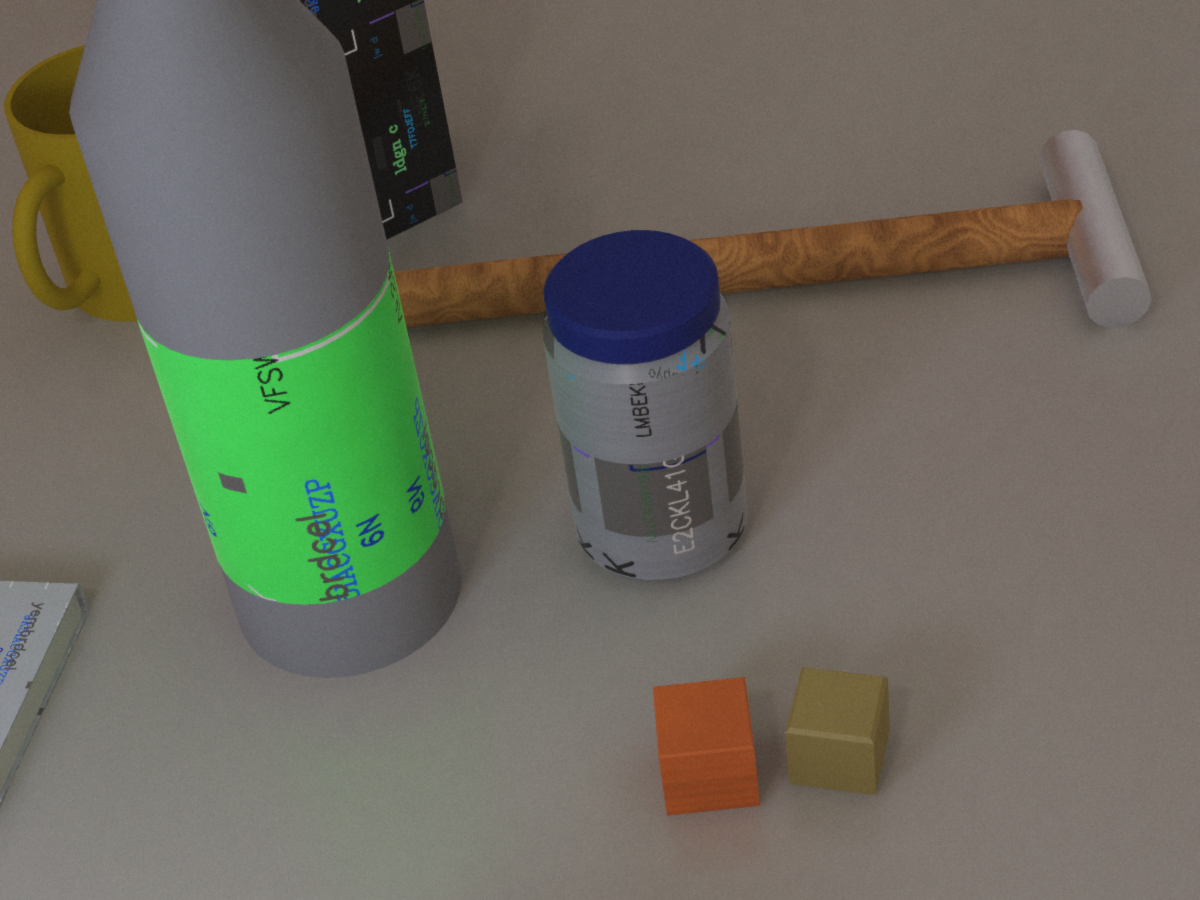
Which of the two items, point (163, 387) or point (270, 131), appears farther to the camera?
point (163, 387)

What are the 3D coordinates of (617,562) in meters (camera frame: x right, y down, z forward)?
(0.007, 0.043, 0.791)

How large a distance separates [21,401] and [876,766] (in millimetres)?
434

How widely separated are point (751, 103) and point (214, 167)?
0.46 metres

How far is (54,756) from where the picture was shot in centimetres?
76.8

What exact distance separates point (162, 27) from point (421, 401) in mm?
183

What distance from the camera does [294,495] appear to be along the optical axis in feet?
2.36

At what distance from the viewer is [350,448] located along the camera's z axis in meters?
0.71

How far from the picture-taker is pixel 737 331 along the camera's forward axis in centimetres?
90.6

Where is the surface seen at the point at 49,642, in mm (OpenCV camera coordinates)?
(-208, 73, 789)

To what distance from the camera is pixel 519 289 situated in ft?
3.00

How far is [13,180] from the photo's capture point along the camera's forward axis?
106.2cm

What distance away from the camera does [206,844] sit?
0.73 meters

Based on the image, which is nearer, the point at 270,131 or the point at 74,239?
the point at 270,131

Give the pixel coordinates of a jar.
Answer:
(646,403)

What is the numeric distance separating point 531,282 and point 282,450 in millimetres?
234

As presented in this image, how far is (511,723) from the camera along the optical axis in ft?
2.48

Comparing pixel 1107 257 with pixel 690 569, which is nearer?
pixel 690 569
